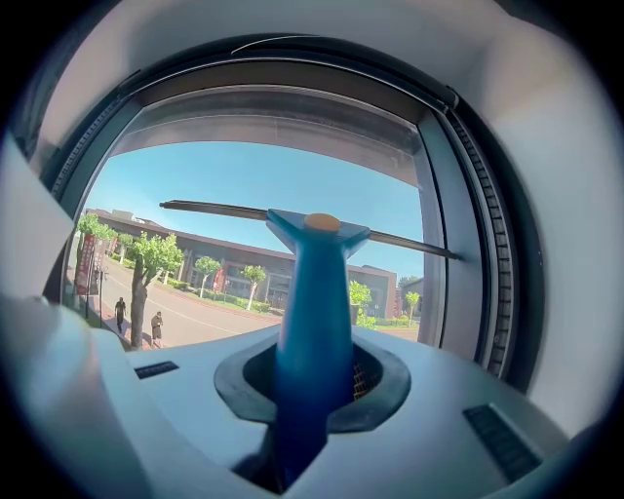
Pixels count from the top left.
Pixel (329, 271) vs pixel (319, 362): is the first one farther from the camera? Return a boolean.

True

